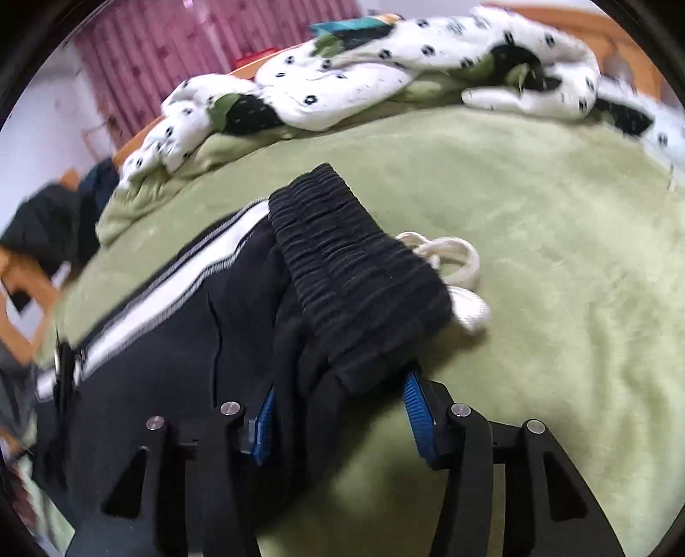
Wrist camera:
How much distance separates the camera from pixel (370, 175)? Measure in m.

0.277 m.

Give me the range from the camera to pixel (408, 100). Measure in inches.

16.8 in.

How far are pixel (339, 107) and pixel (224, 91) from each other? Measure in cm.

31.1 cm.

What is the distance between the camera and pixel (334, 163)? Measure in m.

0.330 m.

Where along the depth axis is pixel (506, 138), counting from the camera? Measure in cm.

26.6 cm.

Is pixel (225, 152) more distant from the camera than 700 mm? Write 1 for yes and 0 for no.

0

